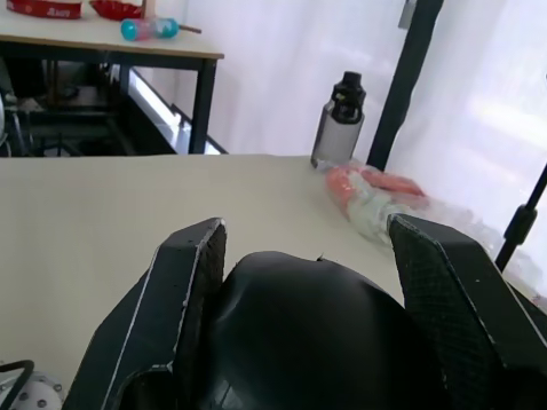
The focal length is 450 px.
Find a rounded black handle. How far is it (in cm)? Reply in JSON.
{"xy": [315, 344], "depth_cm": 6.7}
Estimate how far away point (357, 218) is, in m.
0.711
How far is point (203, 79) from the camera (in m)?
1.549
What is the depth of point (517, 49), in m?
0.816
